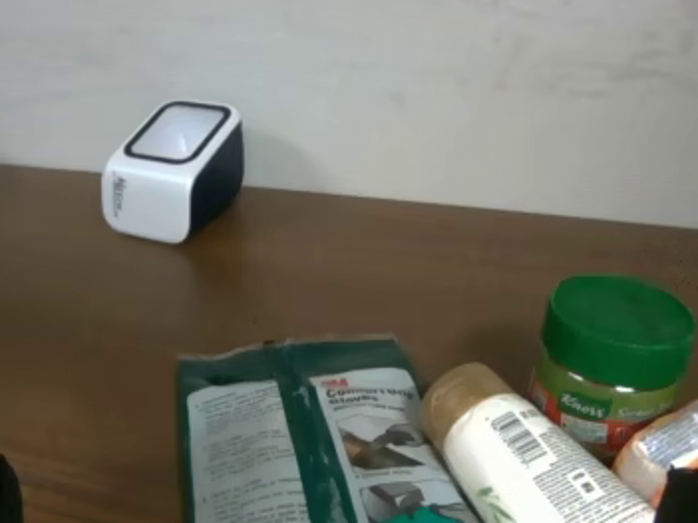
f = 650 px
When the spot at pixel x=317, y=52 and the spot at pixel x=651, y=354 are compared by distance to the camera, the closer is the spot at pixel x=651, y=354.
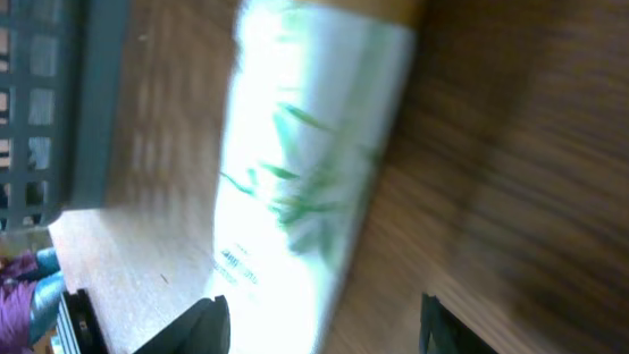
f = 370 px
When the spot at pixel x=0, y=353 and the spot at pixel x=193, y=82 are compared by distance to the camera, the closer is the spot at pixel x=193, y=82.
